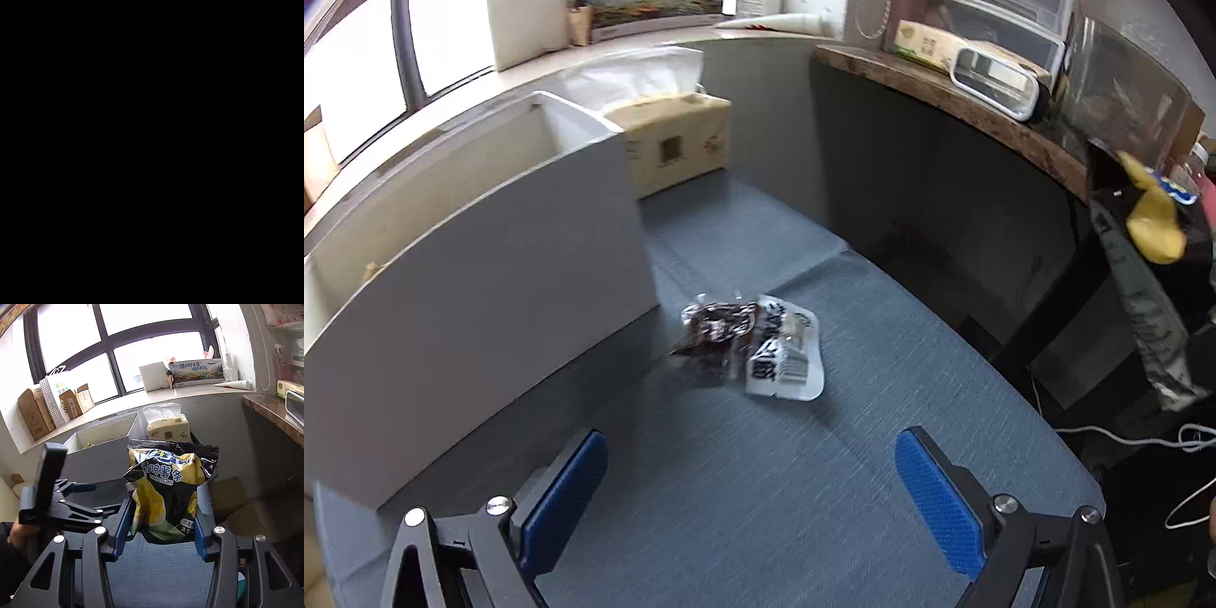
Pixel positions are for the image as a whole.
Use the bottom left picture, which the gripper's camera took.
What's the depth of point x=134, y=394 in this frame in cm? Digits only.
89.5
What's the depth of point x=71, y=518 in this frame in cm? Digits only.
14.8
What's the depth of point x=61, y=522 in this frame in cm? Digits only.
14.2
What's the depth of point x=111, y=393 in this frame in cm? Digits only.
107.3
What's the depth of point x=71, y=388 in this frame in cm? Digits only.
96.9
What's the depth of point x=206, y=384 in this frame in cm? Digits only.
72.0
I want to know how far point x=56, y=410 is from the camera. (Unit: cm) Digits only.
82.7
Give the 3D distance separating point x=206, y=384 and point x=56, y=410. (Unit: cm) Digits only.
99.8
